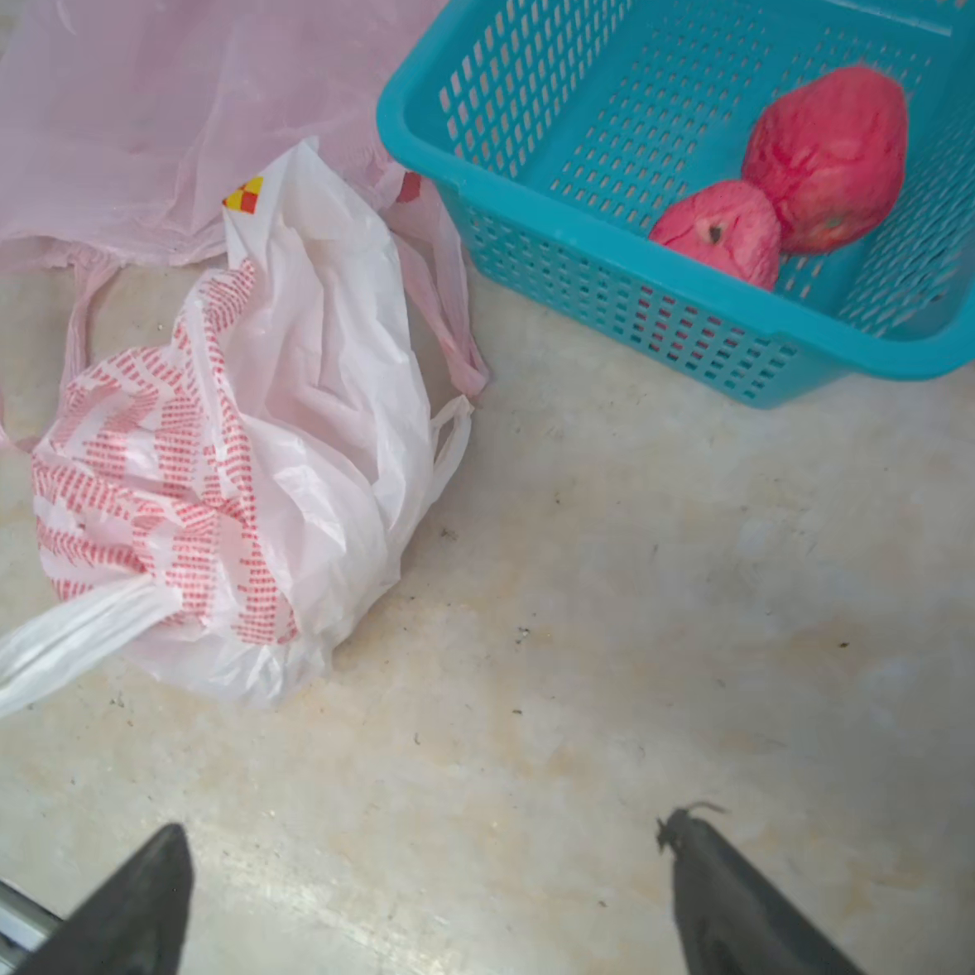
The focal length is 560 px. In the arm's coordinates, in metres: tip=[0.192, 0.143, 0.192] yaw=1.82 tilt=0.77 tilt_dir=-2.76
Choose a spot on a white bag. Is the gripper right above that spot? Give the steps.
White bag: at (307, 417)
Spot straight below the gripper: (488, 744)
Error right in the image ≈ -0.065 m
Error up in the image ≈ 0.118 m
Image right, in the arm's axes = (cos(yaw), sin(yaw)) = (cos(1.82), sin(1.82)) = (-0.247, 0.969)
Image up, in the arm's axes = (-sin(yaw), cos(yaw)) = (-0.969, -0.247)
Move = error right × image right + error up × image up = -0.065 × (-0.247, 0.969) + 0.118 × (-0.969, -0.247) = (-0.098, -0.092) m
Target = tip + move = (0.192, 0.143) + (-0.098, -0.092) = (0.094, 0.051) m
Distance to move = √((-0.098)² + (-0.092)²) = 0.134 m
Lined up (within 0.02 m)? 0.134 ≥ 0.02, so no
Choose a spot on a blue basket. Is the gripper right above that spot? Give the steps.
Blue basket: at (890, 363)
Spot straight below the gripper: (488, 744)
Error right in the image ≈ 0.145 m
Error up in the image ≈ 0.123 m
Image right, in the arm's axes = (cos(yaw), sin(yaw)) = (cos(1.82), sin(1.82)) = (-0.247, 0.969)
Image up, in the arm's axes = (-sin(yaw), cos(yaw)) = (-0.969, -0.247)
Move = error right × image right + error up × image up = 0.145 × (-0.247, 0.969) + 0.123 × (-0.969, -0.247) = (-0.155, 0.110) m
Target = tip + move = (0.192, 0.143) + (-0.155, 0.110) = (0.037, 0.253) m
Distance to move = √((-0.155)² + 0.110²) = 0.190 m
Lined up (within 0.02 m)? 0.190 ≥ 0.02, so no
